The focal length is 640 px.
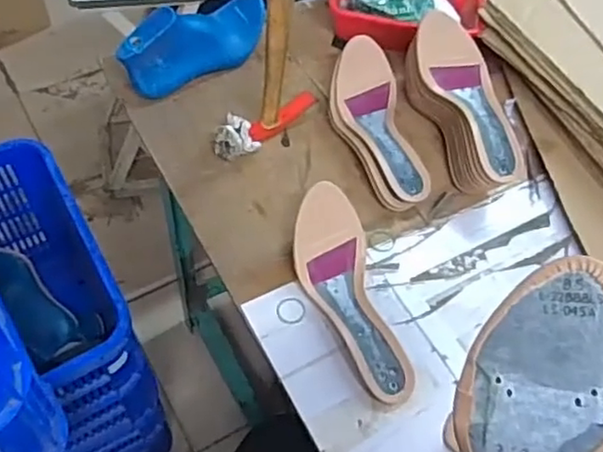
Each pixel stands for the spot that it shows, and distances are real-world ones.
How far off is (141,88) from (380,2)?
1.148 ft

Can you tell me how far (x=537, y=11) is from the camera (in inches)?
35.46

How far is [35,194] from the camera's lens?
1.15m

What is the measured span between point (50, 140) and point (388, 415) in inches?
62.22

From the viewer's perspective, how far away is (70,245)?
3.918 feet

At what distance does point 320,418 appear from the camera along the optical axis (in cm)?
62.7

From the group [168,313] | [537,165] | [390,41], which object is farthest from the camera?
[168,313]

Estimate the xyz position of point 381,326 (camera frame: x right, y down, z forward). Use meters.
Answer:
(0.086, 0.108, 0.680)

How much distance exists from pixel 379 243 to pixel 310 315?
12.8cm

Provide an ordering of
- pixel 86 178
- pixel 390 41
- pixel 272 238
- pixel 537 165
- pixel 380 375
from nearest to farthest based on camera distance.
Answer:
pixel 380 375 < pixel 272 238 < pixel 537 165 < pixel 390 41 < pixel 86 178

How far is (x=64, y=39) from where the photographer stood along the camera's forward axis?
2.12 meters

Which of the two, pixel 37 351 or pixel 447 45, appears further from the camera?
pixel 37 351

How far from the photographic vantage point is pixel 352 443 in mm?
619

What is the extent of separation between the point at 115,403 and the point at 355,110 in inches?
22.42

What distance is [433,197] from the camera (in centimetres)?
78.2

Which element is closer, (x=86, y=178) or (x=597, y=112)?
(x=597, y=112)

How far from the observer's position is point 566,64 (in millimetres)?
843

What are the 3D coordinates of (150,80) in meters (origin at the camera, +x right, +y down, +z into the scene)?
(-0.201, -0.194, 0.847)

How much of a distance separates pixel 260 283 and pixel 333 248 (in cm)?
9.1

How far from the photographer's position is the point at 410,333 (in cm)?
68.7

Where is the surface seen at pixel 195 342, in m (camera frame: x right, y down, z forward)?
(-0.252, 0.278, 1.514)

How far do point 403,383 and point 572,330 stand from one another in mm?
335

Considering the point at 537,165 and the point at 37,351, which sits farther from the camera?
the point at 37,351
